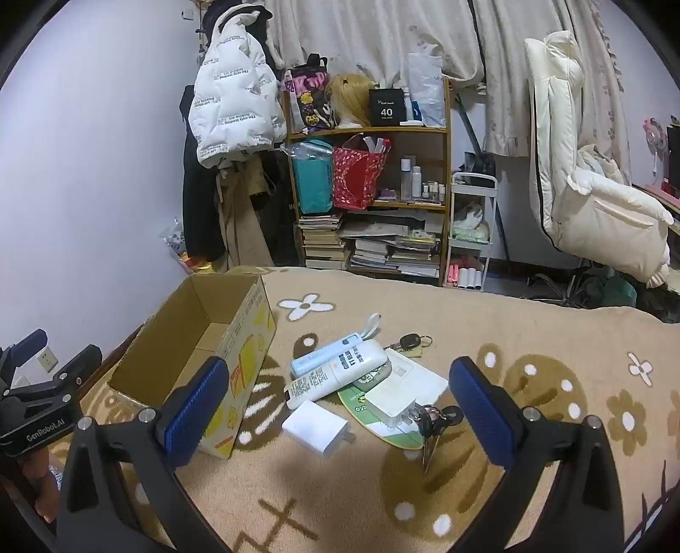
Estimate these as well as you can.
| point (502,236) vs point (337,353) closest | point (337,353) |
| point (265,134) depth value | 80.6 cm |
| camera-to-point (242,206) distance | 110.2 cm |
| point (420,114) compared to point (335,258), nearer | point (420,114) |
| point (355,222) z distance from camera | 119.5 cm |
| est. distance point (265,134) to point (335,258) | 64.8 cm |
